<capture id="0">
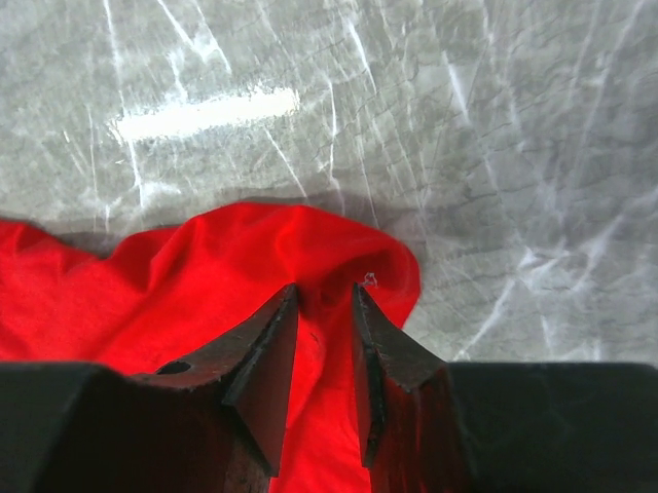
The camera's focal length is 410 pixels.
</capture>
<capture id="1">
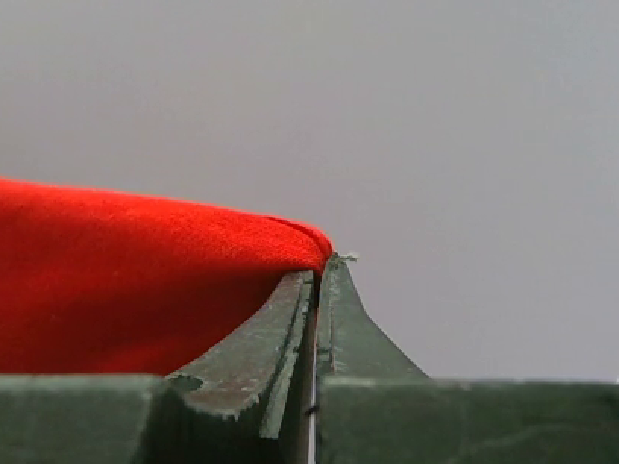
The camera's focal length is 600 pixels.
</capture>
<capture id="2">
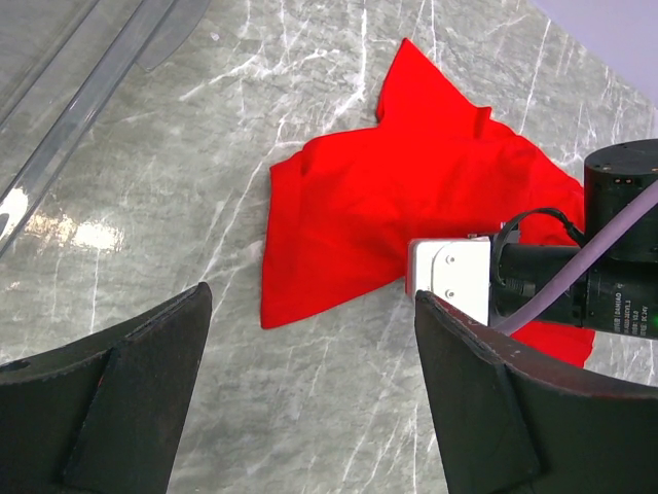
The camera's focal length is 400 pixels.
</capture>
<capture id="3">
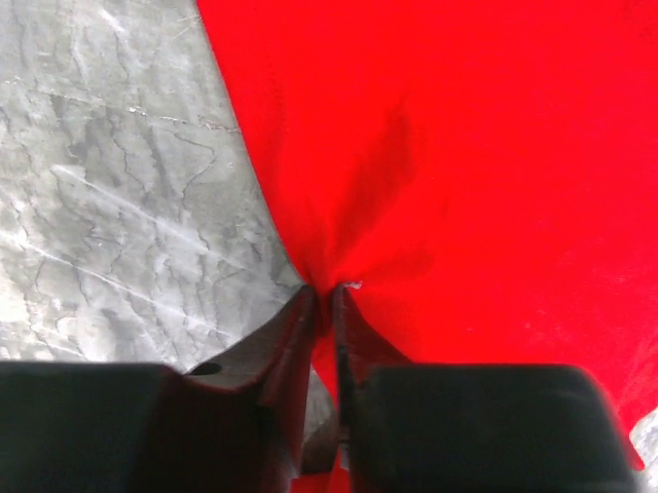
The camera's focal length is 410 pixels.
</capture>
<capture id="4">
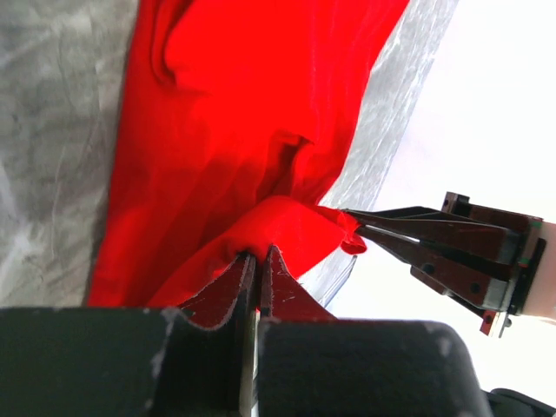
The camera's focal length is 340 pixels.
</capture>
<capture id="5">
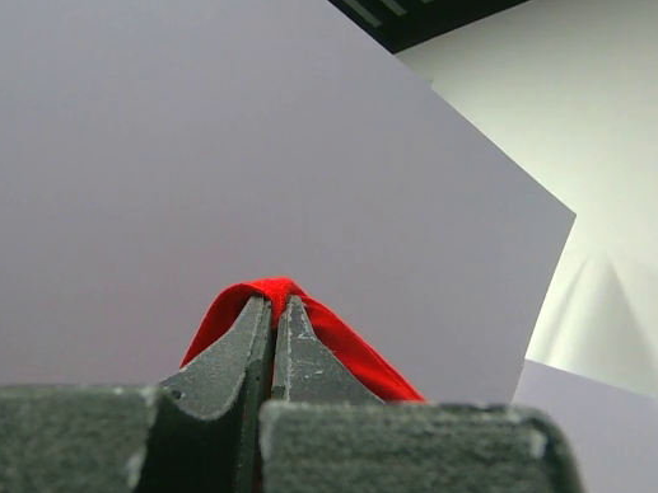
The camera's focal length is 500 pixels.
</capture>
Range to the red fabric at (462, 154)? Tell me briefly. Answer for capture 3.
Looks like 13.0 cm.
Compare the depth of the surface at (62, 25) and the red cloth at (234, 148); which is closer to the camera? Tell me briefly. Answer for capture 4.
Should be the surface at (62, 25).
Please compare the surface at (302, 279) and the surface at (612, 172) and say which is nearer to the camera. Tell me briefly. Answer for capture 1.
The surface at (302, 279), it seems.
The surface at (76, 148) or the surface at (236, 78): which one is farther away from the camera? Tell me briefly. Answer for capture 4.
It would be the surface at (236, 78).
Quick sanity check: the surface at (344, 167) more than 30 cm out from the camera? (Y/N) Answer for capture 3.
N
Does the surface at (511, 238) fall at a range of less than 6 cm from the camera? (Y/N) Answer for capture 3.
N
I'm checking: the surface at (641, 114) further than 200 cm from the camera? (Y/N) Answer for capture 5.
N
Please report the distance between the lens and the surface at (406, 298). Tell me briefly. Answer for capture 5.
85.9 cm from the camera.
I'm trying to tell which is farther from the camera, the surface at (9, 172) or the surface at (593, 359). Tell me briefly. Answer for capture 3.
The farther one is the surface at (593, 359).
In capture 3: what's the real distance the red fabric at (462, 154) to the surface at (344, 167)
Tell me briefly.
Close to 3.9 cm.
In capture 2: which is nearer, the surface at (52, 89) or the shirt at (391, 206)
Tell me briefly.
It looks like the surface at (52, 89) is nearer.
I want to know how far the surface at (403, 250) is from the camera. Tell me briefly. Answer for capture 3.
Looks like 14.4 cm.
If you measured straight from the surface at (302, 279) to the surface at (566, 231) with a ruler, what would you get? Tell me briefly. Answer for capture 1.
Estimated: 60.4 cm.
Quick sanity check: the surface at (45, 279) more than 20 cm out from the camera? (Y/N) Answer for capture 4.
N
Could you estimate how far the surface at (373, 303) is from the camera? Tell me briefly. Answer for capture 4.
90.0 cm.
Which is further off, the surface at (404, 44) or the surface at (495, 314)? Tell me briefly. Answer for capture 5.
It would be the surface at (404, 44).
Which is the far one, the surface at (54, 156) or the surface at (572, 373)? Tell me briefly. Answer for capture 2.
It's the surface at (54, 156).
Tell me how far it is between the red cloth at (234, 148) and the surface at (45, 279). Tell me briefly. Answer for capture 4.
~11.1 cm
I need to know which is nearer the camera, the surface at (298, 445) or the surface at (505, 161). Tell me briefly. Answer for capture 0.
The surface at (505, 161) is nearer.
